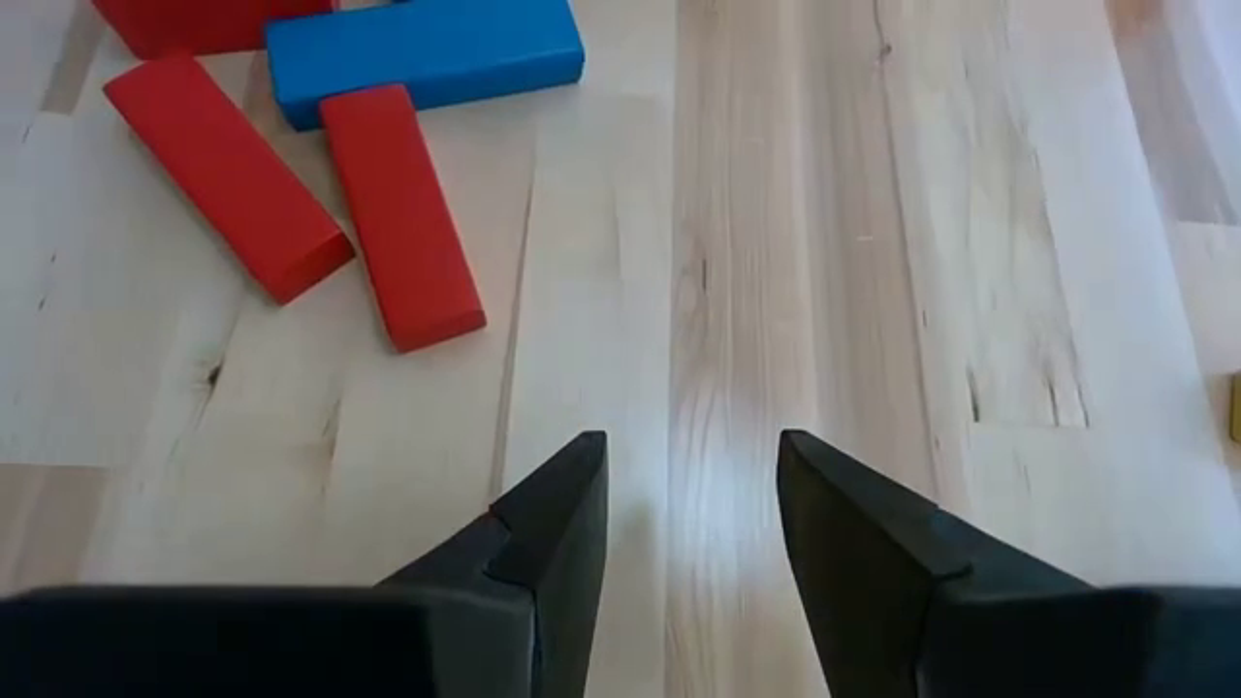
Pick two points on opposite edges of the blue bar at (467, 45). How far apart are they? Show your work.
Actual size ≈ 9.0 cm
Edge pixels: (272, 79), (576, 27)
Size in the image = √((576 − 272)² + (79 − 27)²) = 308 px
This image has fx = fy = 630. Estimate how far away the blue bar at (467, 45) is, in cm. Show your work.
Depth = focal length × actual size ÷ size in the image = 630 × 9.0 ÷ 308 = 18.4 cm
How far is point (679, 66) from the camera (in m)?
0.214
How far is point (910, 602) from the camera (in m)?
0.063
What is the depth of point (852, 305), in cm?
19.4
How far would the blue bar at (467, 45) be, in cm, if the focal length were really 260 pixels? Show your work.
Depth = focal length × actual size ÷ size in the image = 260 × 9.0 ÷ 308 = 7.6 cm
